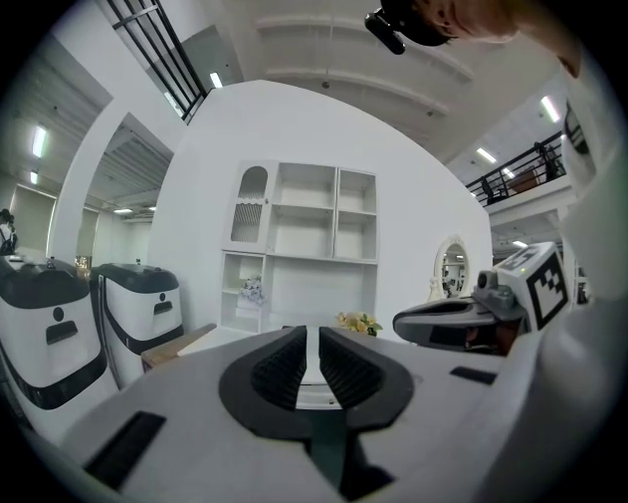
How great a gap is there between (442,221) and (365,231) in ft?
2.961

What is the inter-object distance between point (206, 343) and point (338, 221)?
1165mm

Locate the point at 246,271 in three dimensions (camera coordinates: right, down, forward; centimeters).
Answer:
(-52.8, 15.5, 111.0)

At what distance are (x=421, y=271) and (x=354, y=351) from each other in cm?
143.3

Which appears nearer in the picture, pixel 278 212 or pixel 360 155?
pixel 278 212

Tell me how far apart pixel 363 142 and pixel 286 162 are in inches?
34.74

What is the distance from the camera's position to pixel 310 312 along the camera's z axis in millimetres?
1092

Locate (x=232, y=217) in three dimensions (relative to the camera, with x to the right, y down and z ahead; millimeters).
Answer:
(-523, -218, 886)

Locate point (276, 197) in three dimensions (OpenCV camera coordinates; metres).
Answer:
(-0.263, -0.376, 1.000)

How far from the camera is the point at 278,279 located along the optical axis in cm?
110.9

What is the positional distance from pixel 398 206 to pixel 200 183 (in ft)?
6.085

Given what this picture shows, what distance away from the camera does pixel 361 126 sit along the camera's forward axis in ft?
4.250

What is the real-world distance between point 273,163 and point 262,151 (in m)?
0.467

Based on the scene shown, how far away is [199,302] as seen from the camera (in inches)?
42.20

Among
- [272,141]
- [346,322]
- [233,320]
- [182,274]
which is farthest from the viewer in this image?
[272,141]

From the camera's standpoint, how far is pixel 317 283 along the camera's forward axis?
1.120m

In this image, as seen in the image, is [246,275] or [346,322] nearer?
[346,322]

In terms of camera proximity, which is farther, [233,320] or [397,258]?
[397,258]

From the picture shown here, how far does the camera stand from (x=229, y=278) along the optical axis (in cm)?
94.1

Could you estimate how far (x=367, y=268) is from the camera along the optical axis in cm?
105.8

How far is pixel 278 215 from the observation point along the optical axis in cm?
110.9

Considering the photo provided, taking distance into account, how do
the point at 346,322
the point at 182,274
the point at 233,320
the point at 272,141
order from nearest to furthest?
the point at 346,322 < the point at 233,320 < the point at 182,274 < the point at 272,141

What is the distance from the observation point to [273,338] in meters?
0.092
